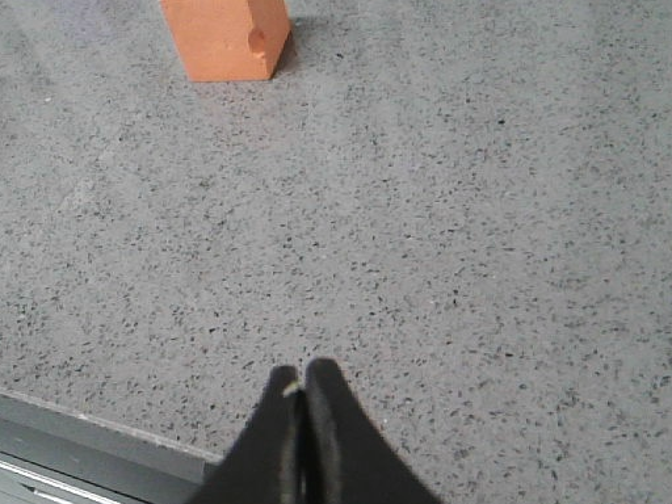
Need depth of the point at 670,365 from the camera.
25.4 cm
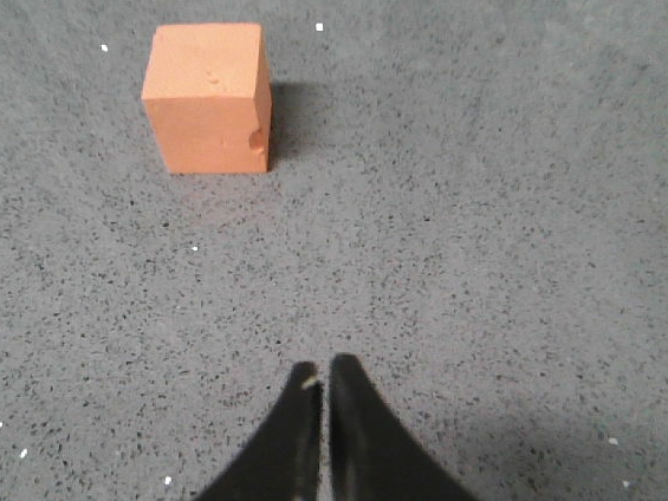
Need depth of the point at 562,90 from the camera.
38.2 cm
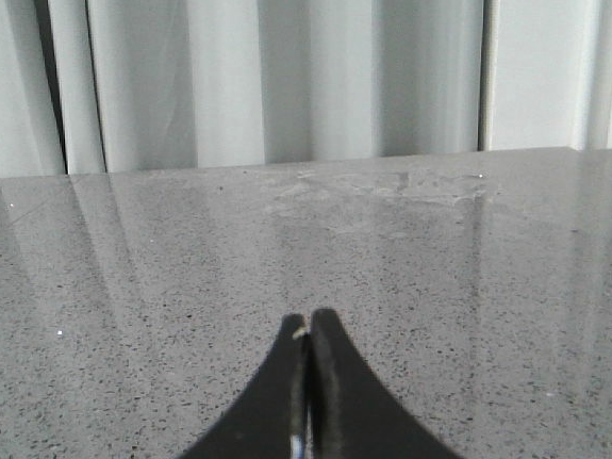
Need depth of the point at 477,358 from the camera.
29.4 cm
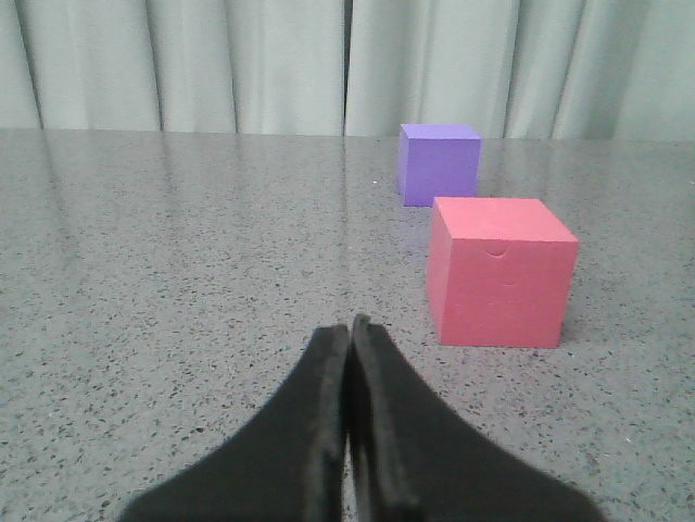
Need depth of the point at 505,415 from the camera.
22.6 cm
